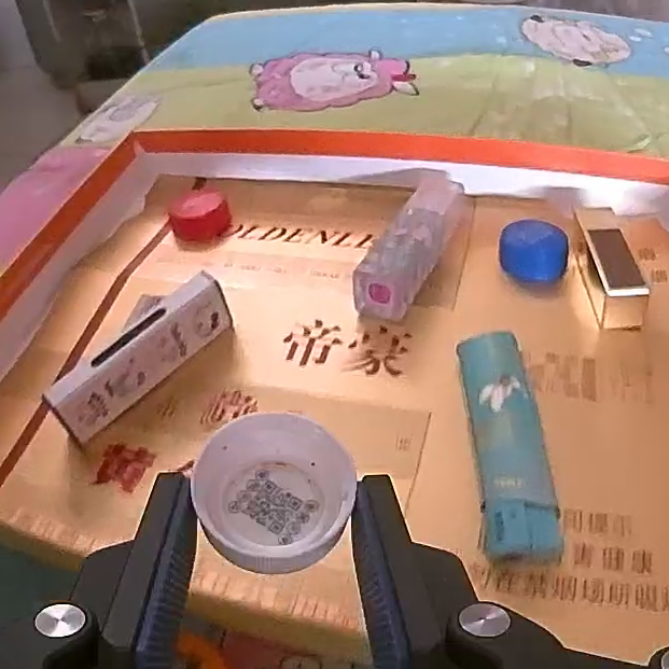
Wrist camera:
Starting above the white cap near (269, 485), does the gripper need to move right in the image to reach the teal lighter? Yes.
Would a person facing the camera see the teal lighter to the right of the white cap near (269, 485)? No.
